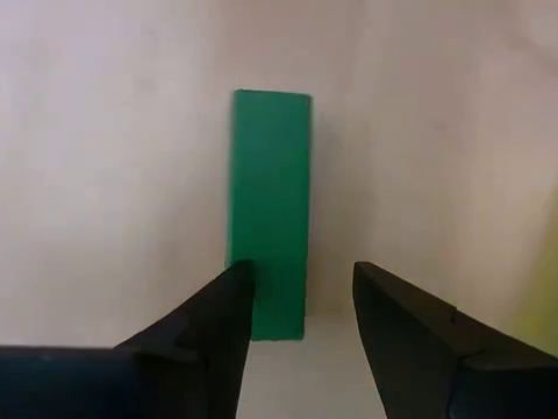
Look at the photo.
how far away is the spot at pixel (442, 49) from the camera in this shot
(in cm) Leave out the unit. 14.2
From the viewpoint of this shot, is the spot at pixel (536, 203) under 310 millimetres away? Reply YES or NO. YES
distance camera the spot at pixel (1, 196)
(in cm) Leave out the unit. 11.1
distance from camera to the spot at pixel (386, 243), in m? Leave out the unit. 0.137
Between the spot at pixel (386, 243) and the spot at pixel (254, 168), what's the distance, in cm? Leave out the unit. 6.0
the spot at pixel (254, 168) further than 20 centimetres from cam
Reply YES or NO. NO
